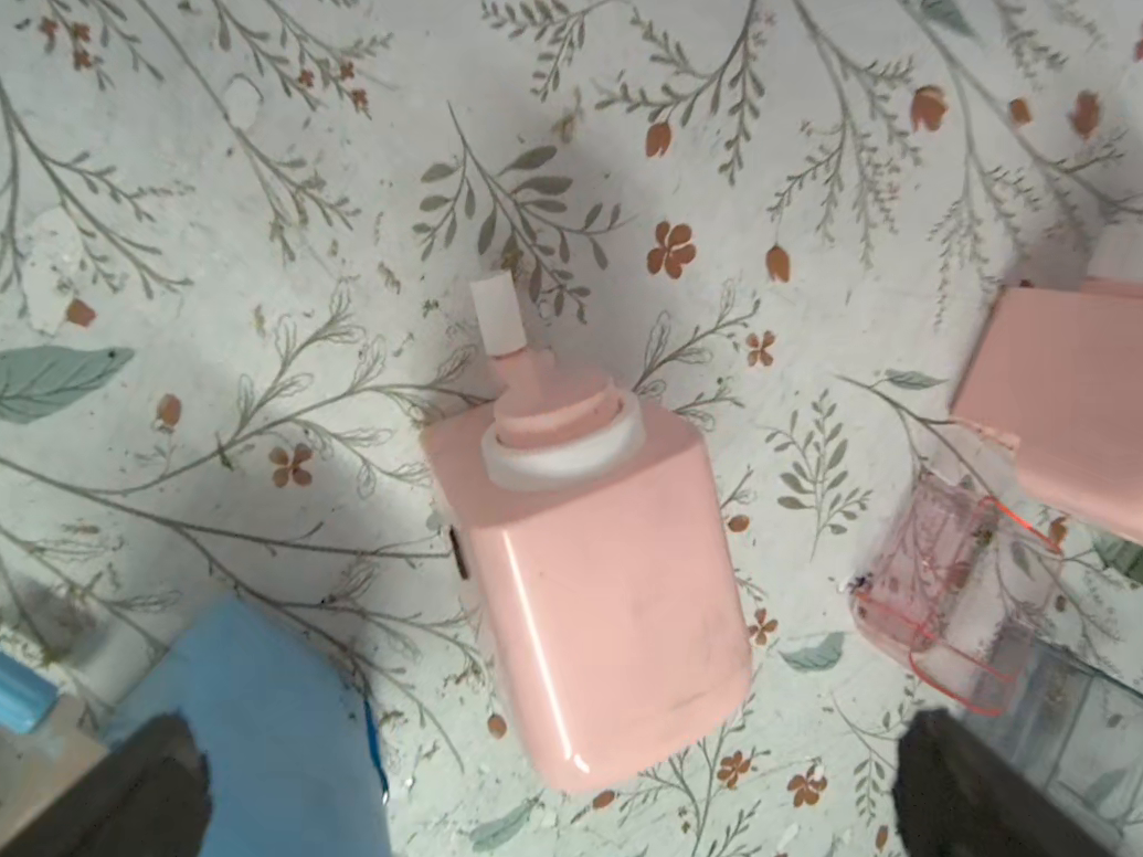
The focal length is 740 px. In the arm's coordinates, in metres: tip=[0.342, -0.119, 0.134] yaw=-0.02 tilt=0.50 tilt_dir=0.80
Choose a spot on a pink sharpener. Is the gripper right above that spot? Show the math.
Pink sharpener: pixel (591, 582)
Where the gripper would land: (479, 587)
Error right in the image ~ 0.021 m
Error up in the image ~ -0.001 m
Image right, in the arm's axes = (cos(yaw), sin(yaw)) = (cos(-0.02), sin(-0.02)) = (1.000, -0.020)
Image up, in the arm's axes = (-sin(yaw), cos(yaw)) = (0.020, 1.000)
Move = error right * image right + error up * image up = 0.021 * (1.000, -0.020) + (-0.001) * (0.020, 1.000) = (0.021, -0.001) m
New position = tip + move = (0.342, -0.119) + (0.021, -0.001) = (0.363, -0.120) m
Distance to move = sqrt(0.021**2 + (-0.001)**2) = 0.021 m
Lined up (within 0.02 m)? 0.021 >= 0.02, so no
